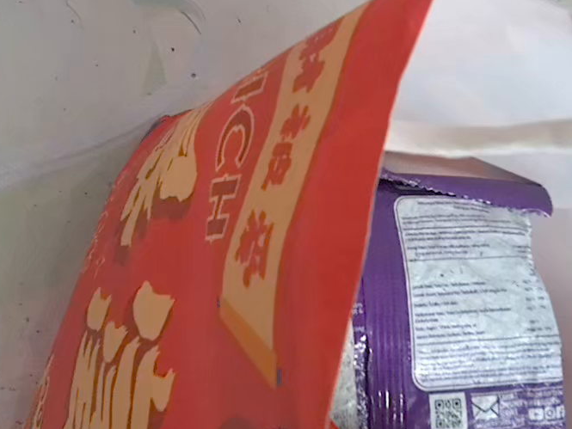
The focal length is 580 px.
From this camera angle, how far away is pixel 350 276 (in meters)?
0.09

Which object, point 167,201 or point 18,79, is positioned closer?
point 167,201

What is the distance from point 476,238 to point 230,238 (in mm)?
112

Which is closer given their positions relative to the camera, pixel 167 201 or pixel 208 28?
pixel 167 201

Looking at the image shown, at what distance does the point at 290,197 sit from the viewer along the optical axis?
0.10 m

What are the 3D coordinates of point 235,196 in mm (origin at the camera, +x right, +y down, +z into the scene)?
(-11, -4, 126)

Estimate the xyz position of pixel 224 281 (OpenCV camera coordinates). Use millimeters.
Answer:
(-13, 12, 120)

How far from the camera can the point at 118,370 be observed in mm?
163

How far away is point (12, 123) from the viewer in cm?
30.7

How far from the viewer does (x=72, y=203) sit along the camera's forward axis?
321mm

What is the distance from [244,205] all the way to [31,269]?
0.23m

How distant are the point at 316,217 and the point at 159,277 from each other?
70mm

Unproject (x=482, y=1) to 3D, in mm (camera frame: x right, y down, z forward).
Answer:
(39, -40, 111)

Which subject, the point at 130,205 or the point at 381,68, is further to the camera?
the point at 130,205

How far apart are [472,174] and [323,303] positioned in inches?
5.77

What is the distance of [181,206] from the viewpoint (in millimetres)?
154

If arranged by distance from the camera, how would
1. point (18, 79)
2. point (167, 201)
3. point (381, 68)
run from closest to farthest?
point (381, 68), point (167, 201), point (18, 79)

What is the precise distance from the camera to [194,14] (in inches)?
14.26

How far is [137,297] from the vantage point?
6.46 inches

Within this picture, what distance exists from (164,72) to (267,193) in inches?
10.24

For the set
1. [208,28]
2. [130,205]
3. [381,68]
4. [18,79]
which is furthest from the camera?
[208,28]

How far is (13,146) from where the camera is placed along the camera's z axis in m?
0.31

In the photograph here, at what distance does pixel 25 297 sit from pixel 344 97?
0.853ft
